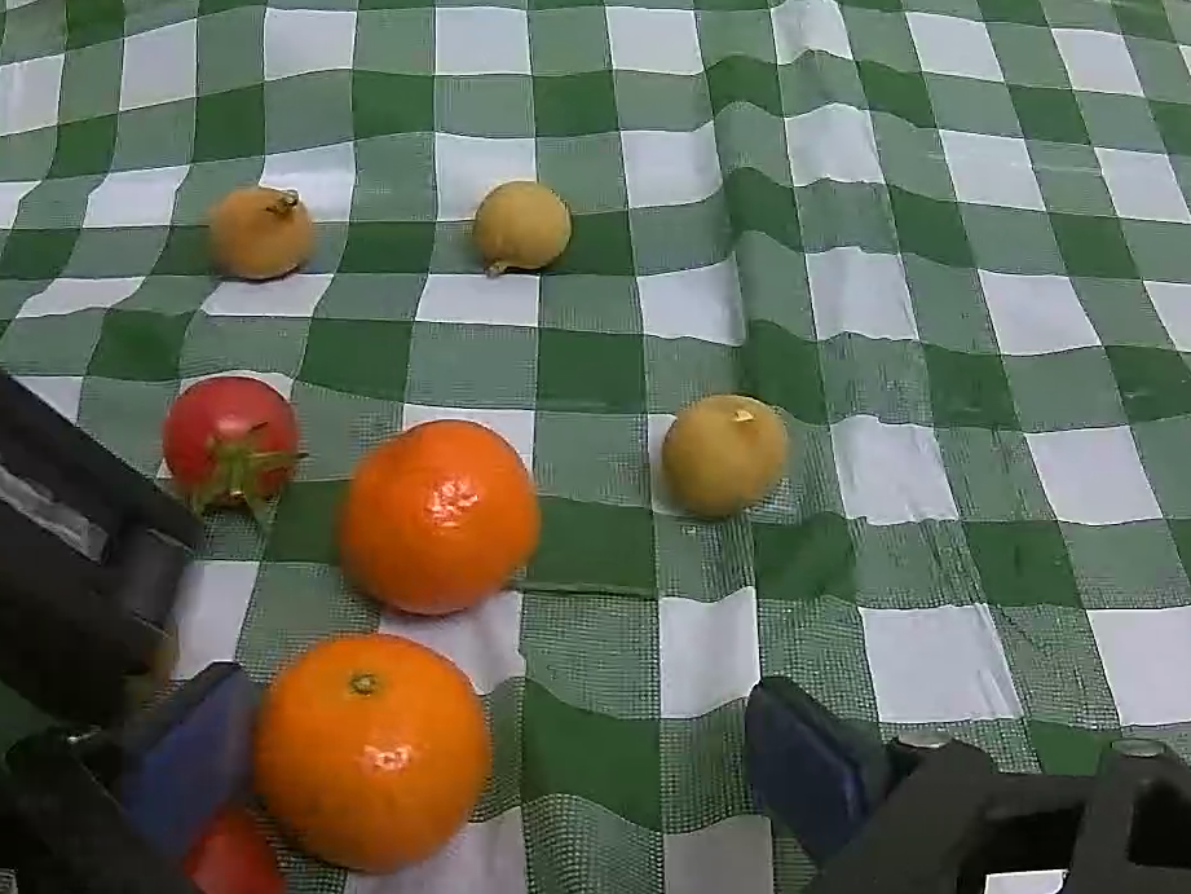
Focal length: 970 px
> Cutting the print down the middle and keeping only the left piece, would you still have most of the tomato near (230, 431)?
yes
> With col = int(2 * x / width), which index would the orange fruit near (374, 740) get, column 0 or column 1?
column 0
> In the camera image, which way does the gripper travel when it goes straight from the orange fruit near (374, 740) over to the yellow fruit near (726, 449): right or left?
right
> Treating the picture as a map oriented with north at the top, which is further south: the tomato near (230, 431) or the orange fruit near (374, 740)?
the orange fruit
